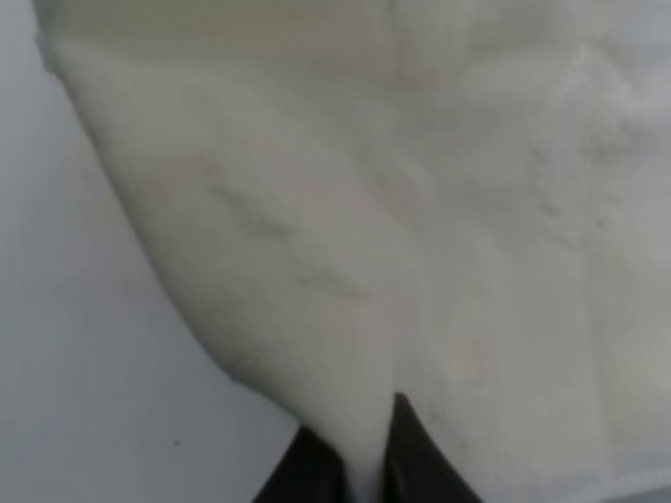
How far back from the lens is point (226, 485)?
Approximately 171mm
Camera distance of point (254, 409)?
Approximately 168mm
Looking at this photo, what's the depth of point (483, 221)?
Approximately 172mm
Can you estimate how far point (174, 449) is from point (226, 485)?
Approximately 17mm
